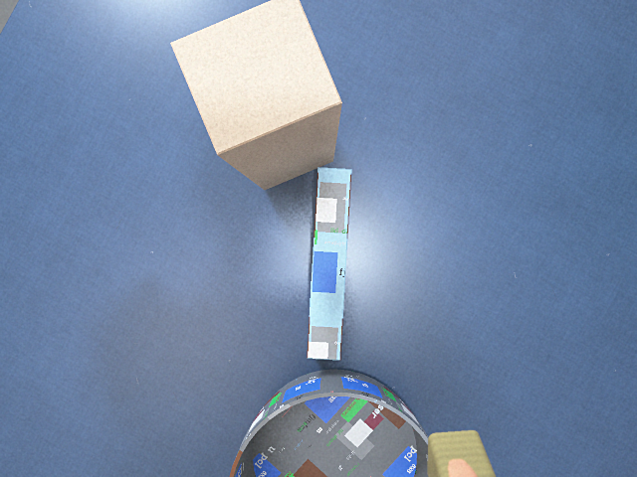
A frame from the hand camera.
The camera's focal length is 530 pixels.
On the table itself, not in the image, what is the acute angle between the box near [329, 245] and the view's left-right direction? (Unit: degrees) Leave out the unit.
87

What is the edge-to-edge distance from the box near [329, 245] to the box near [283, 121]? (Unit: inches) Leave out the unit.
0.2

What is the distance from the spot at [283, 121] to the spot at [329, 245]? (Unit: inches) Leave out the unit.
6.5

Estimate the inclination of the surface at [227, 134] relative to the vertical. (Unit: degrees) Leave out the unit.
90

